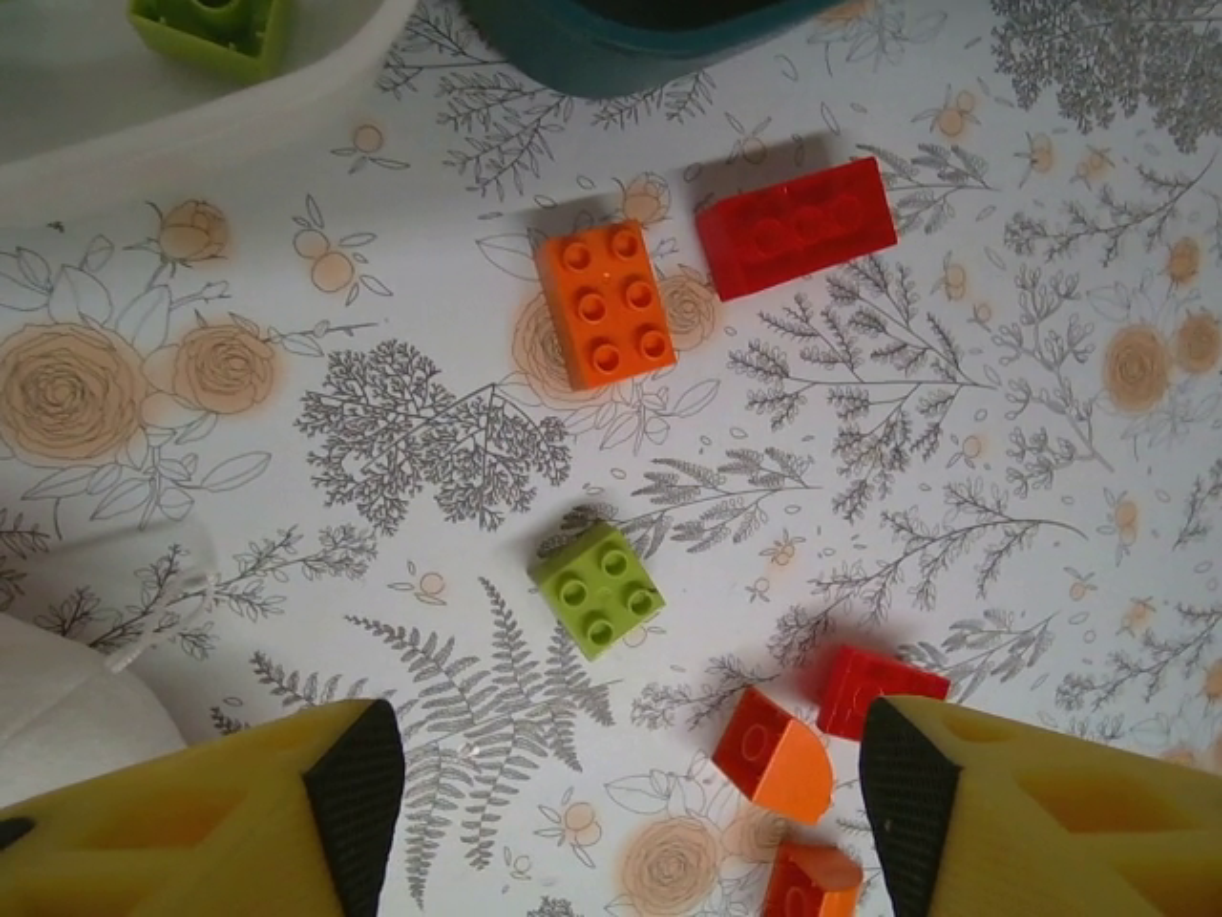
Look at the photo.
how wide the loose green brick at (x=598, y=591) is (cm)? roughly 3.2 cm
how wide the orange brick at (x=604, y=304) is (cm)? roughly 3.5 cm
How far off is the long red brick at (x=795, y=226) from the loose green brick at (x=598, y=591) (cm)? Somewhere around 13.7 cm.
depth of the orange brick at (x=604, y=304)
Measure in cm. Roughly 23.0 cm.
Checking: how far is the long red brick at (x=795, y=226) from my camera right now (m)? Maybe 0.248 m.
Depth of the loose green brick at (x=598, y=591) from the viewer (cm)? It's roughly 23.8 cm from the lens.
